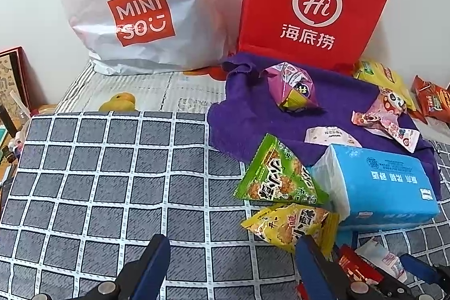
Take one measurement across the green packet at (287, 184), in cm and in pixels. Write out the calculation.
Real size ≈ 8.2 cm
Opposite edges: (250, 164), (322, 203)
Size in pixels = √((322 - 250)² + (203 - 164)²) = 82 px
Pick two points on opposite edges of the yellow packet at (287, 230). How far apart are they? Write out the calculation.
Real size ≈ 4.3 cm
Opposite edges: (284, 250), (293, 203)
Size in pixels = √((293 - 284)² + (250 - 203)²) = 48 px
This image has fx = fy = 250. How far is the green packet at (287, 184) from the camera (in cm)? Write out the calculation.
Depth = focal length · real size / size in pixels = 250 · 8.2 / 82 = 25.0 cm
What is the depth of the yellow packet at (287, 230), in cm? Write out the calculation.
Depth = focal length · real size / size in pixels = 250 · 4.3 / 48 = 22.4 cm
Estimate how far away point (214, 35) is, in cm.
35.7
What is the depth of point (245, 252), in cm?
22.8
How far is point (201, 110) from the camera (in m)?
0.338
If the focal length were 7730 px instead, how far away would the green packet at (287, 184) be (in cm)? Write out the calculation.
Depth = focal length · real size / size in pixels = 7730 · 8.2 / 82 = 773.0 cm
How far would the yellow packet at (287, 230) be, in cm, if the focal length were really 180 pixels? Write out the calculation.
Depth = focal length · real size / size in pixels = 180 · 4.3 / 48 = 16.1 cm
